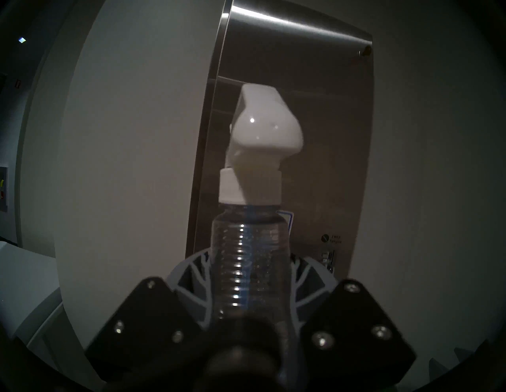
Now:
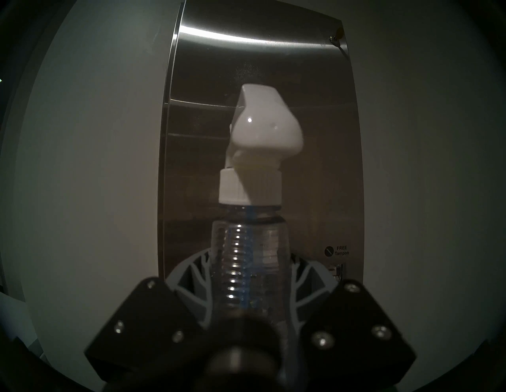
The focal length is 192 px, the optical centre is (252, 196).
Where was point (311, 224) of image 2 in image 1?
[314, 214]
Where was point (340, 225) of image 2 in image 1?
[338, 219]
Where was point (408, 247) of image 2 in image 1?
[397, 247]
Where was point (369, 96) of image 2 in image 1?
[387, 107]
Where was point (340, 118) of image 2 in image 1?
[354, 129]
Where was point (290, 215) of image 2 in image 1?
[298, 205]
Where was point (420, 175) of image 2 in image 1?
[420, 186]
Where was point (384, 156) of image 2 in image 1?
[390, 165]
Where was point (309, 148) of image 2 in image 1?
[323, 152]
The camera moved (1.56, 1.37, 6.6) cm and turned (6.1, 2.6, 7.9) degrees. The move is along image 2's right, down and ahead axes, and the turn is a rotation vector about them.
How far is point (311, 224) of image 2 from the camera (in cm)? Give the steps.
Match in image 1: (314, 214)
Lens distortion: small
With the camera's turn undone = (314, 214) rotated by (-6.1, -2.6, -7.9) degrees = (309, 226)
Disparity in x = 309 - 311 = -2 px, too small to triangulate
Depth ≈ 28.1 cm
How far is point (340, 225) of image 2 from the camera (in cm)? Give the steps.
Match in image 1: (338, 219)
Lens distortion: small
With the camera's turn undone = (338, 219) rotated by (-6.1, -2.6, -7.9) degrees = (333, 228)
Disparity in x = 333 - 340 = -7 px, too small to triangulate
Depth ≈ 29.2 cm
